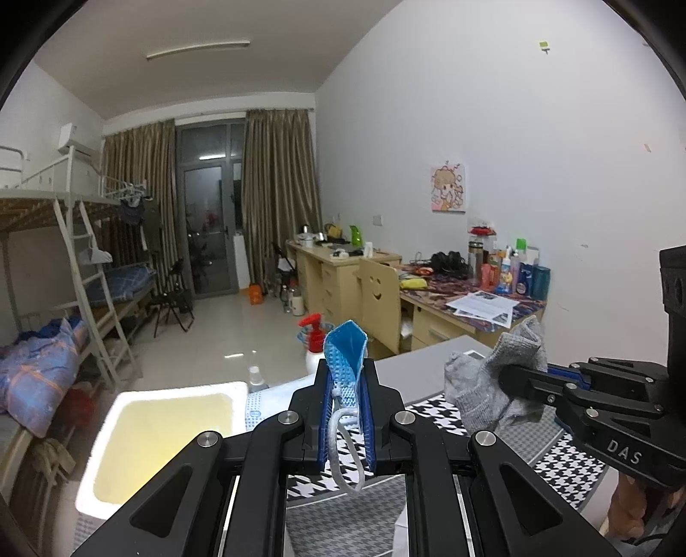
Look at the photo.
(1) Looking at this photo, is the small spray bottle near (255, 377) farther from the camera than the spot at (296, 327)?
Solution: Nope.
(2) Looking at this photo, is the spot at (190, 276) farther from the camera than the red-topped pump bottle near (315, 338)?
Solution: Yep.
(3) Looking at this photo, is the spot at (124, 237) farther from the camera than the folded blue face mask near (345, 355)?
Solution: Yep.
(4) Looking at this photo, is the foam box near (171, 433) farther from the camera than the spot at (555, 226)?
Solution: Nope.
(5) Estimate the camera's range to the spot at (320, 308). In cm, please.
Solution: 265 centimeters.
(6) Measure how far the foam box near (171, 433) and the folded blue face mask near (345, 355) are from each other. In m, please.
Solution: 0.28 meters.
